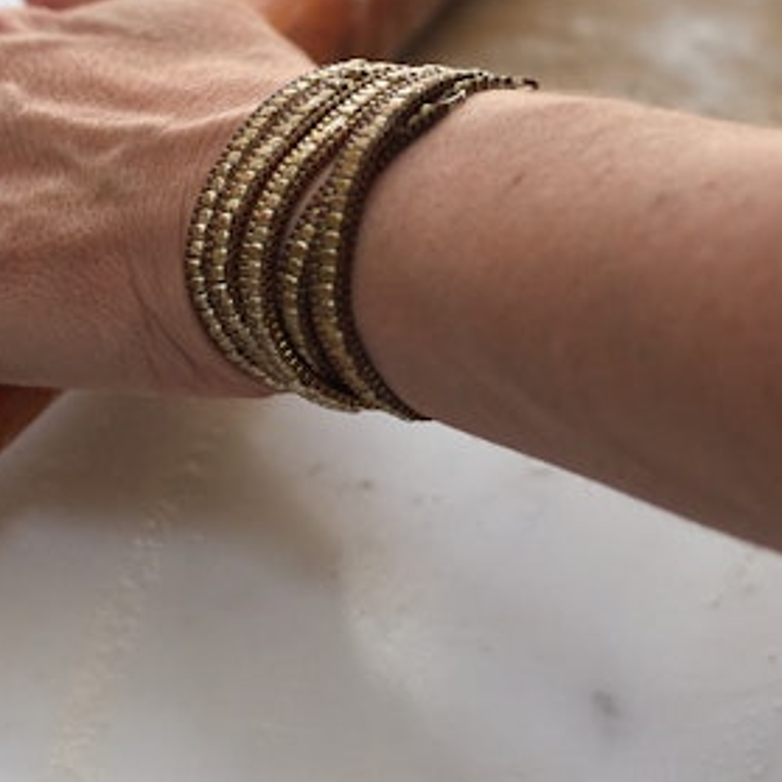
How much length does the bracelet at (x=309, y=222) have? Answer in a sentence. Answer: My estimate is 0.065 metres.
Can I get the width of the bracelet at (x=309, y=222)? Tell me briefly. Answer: The bracelet at (x=309, y=222): about 0.031 metres.
